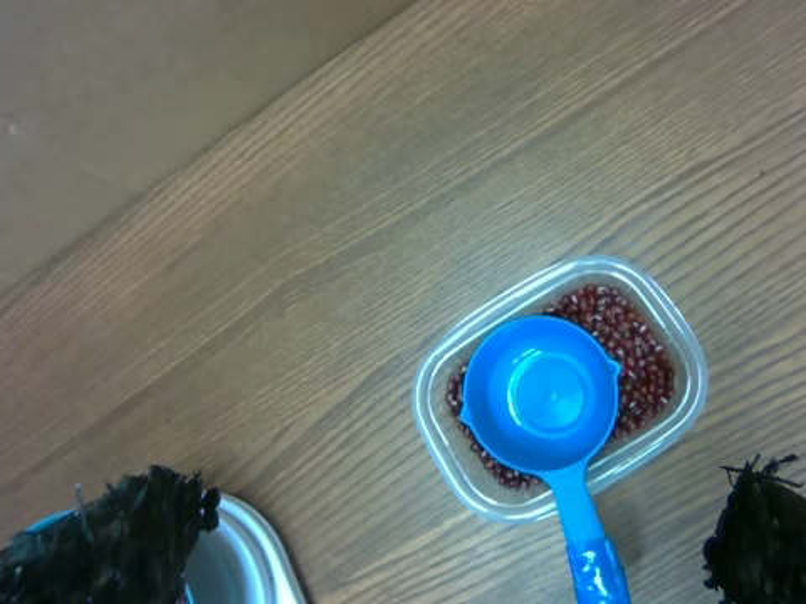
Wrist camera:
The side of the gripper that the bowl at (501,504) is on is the right.
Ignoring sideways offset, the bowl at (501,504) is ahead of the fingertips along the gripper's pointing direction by sixteen centimetres.
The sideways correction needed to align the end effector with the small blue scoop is five centimetres right.
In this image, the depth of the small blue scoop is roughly thirty-three centimetres.
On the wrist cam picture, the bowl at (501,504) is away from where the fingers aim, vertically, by sixteen centimetres down.
